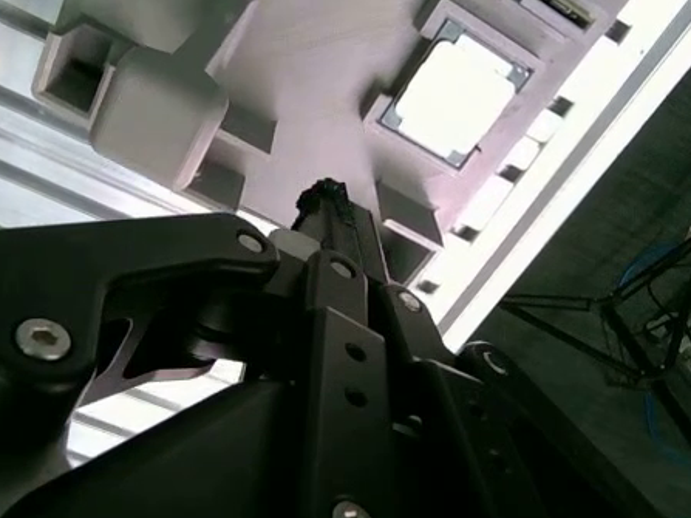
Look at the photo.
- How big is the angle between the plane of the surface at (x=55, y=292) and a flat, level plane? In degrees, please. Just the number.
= 87
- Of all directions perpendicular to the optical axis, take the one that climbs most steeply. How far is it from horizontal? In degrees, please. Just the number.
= 31
